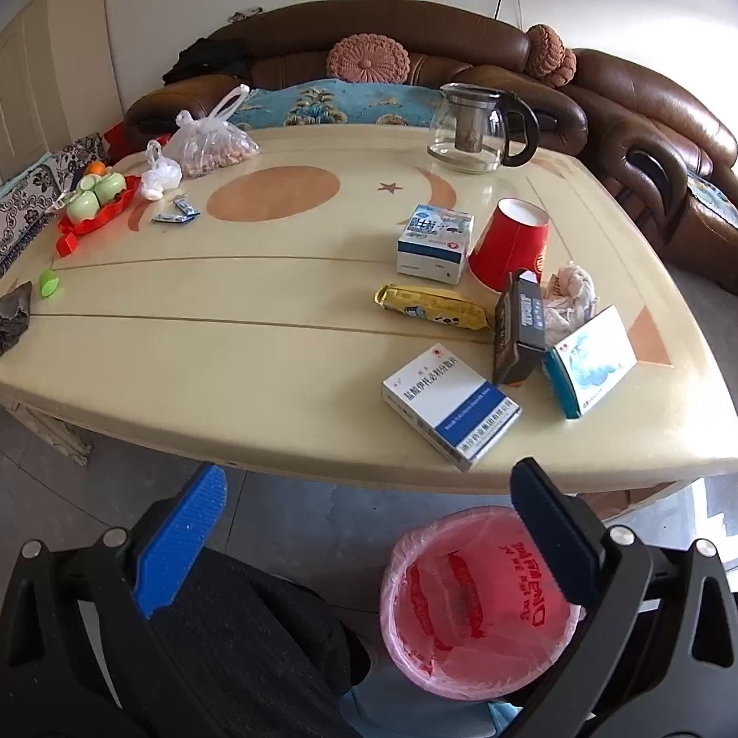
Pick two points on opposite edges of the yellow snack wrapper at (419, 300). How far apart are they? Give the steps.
Actual size ≈ 9.6 cm
Edges: (377, 292), (486, 315)
Apparent size = √((486 − 377)² + (315 − 292)²) = 111 px
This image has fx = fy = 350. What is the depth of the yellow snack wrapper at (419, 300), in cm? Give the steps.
Depth = focal length × actual size ÷ apparent size = 350 × 9.6 ÷ 111 = 30.3 cm
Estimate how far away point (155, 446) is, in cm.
26.1
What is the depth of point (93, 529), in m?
0.578
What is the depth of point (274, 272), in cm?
35.2
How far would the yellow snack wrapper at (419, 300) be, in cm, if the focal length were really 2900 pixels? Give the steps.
Depth = focal length × actual size ÷ apparent size = 2900 × 9.6 ÷ 111 = 250.8 cm
